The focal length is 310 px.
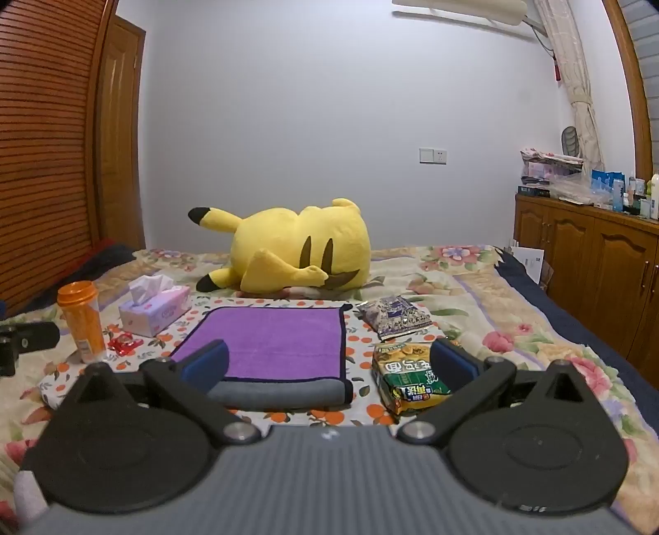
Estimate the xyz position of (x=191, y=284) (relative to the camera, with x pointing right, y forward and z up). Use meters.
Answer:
(-0.425, 0.864, -0.042)

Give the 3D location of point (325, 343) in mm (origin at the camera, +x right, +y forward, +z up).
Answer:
(-8, 505, -123)

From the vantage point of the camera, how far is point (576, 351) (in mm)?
429

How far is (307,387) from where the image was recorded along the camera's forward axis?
359 millimetres

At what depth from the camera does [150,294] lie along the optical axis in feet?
1.74

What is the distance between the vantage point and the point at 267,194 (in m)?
1.78

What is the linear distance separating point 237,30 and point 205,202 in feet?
3.96

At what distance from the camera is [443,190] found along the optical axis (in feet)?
5.59

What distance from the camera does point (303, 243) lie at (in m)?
0.77

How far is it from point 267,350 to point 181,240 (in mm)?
1719

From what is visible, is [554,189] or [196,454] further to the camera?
[554,189]

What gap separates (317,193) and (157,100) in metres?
1.34

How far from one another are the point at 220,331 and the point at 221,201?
146.5cm

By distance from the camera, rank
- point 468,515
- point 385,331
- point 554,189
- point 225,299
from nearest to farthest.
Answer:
point 468,515, point 385,331, point 225,299, point 554,189

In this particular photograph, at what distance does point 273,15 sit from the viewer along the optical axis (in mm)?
1425

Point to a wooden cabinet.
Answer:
(597,263)

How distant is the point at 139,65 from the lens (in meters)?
1.47
